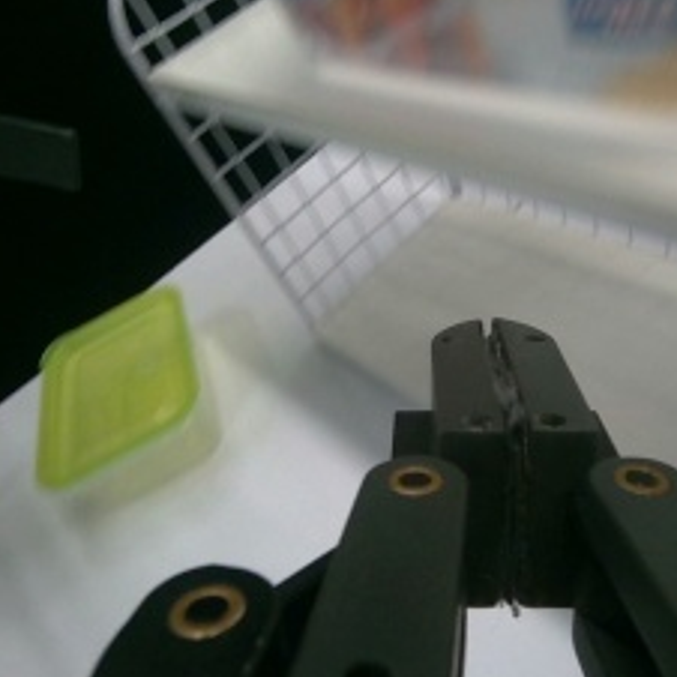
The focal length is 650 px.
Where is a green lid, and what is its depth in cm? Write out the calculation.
Position in the image: (118, 366)
Opposite edges: (39, 424), (191, 345)
Span in pixels = √((191 − 39)² + (424 − 345)²) = 171 px
Physical span ≈ 10.8 cm
Distance = focal length × physical span / span in pixels = 650 × 10.8 / 171 = 41.1 cm
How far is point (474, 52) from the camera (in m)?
0.185
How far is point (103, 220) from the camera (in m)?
1.012
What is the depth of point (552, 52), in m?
0.165
